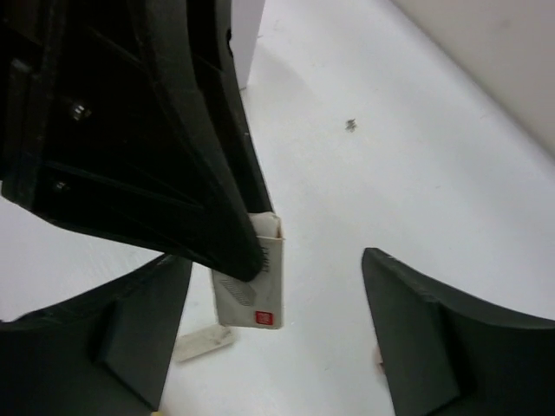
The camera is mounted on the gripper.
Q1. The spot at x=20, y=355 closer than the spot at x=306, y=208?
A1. yes

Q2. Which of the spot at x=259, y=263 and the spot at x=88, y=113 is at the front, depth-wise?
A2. the spot at x=88, y=113

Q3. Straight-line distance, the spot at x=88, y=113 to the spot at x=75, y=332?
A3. 0.058m

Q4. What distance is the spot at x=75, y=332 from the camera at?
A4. 0.065m

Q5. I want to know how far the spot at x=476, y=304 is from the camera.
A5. 0.082m

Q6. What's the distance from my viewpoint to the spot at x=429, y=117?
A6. 0.496m

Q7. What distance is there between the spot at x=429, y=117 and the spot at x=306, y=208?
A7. 0.254m

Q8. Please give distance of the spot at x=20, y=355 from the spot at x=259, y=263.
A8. 0.084m

